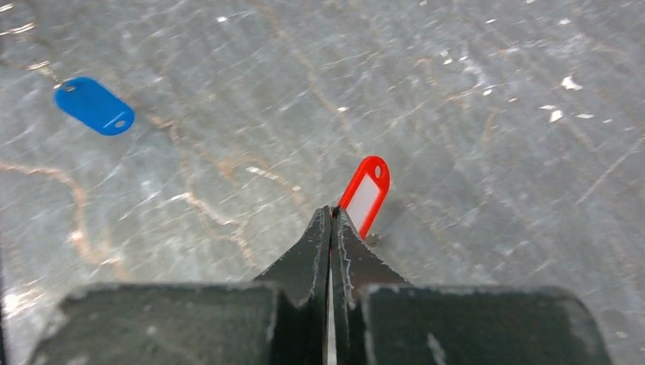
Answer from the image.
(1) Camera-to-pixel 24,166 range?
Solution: 0.232 m.
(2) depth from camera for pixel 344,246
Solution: 0.102 m.
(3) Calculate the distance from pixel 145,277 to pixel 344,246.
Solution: 0.152 m.
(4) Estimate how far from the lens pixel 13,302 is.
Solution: 0.210 m.
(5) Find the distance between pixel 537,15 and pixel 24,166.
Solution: 0.336 m.
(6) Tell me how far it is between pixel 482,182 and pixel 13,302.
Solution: 0.265 m.
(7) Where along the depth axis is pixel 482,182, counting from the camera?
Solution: 0.212 m.
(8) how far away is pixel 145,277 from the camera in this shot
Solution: 0.209 m.
